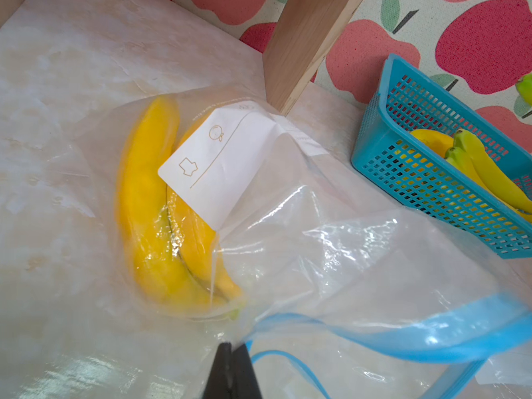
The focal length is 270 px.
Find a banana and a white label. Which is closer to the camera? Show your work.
Banana: pixel (501, 186), depth ≈ 40.4 cm
White label: pixel (209, 170), depth ≈ 16.5 cm
Compare the depths: 16.5 < 40.4
Closer: white label
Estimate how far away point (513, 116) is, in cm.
57.2
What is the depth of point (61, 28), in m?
0.365
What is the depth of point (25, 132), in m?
0.272
